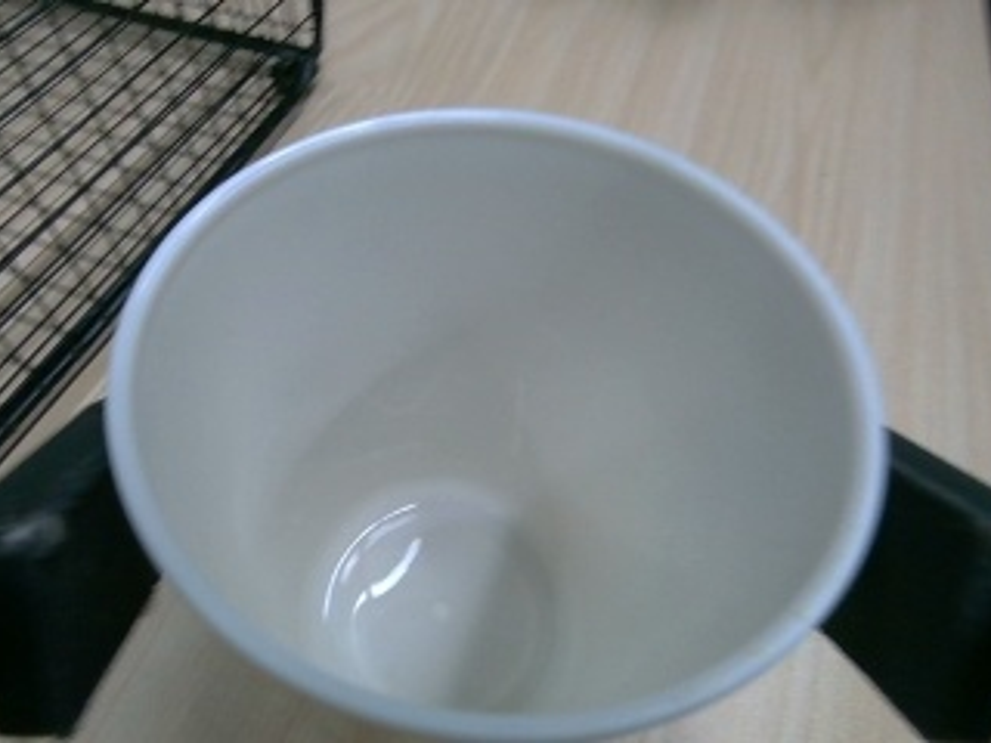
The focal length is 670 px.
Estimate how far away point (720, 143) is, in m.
0.243
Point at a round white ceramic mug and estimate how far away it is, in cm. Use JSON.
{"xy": [497, 416], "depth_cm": 12.0}
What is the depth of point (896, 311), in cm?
19.8
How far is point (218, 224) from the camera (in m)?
0.069
